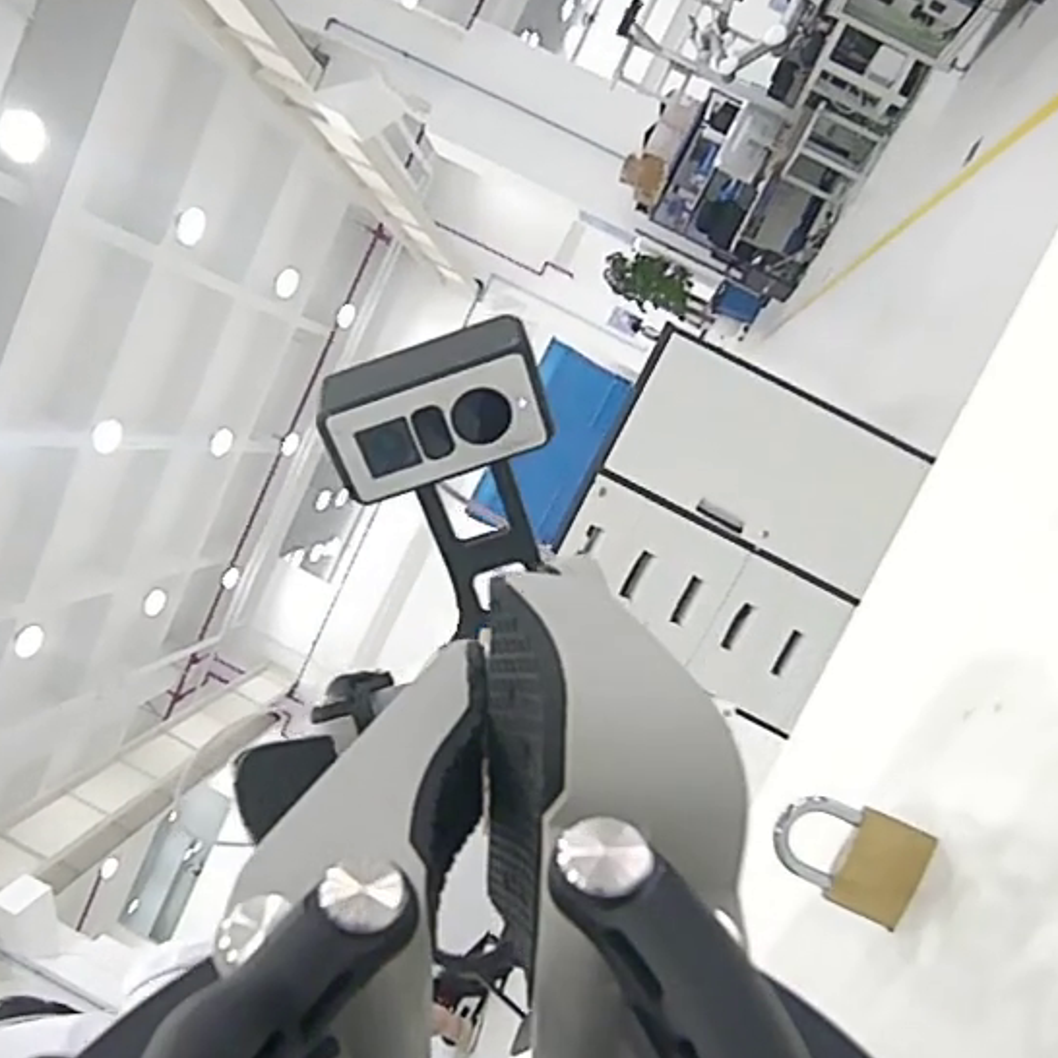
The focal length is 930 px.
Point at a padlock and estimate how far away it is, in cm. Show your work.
Pixel: (880, 867)
Endpoints: (826, 897), (870, 809)
Span in pixels = √((870 - 826)² + (897 - 809)²) = 98 px
Actual span ≈ 4.3 cm
Depth = focal length × actual span / span in pixels = 930 × 4.3 / 98 = 40.8 cm
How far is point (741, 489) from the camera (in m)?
2.149
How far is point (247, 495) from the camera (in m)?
6.836
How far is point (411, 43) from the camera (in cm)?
500.7
